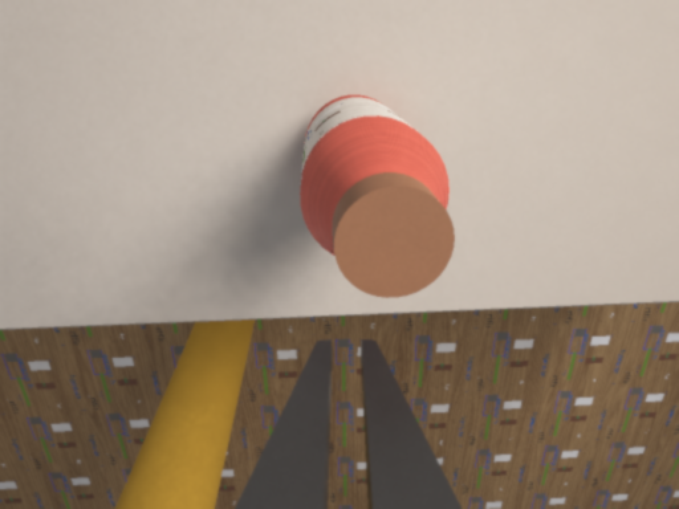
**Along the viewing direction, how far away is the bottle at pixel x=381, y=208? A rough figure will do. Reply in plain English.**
It's about 11 cm away.

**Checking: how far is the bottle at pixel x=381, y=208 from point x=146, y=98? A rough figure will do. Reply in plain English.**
Somewhere around 16 cm.

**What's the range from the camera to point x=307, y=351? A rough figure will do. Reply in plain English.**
About 104 cm from the camera.

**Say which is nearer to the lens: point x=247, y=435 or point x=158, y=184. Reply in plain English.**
Should be point x=158, y=184.

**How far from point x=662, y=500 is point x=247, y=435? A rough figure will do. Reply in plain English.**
I get 122 cm.

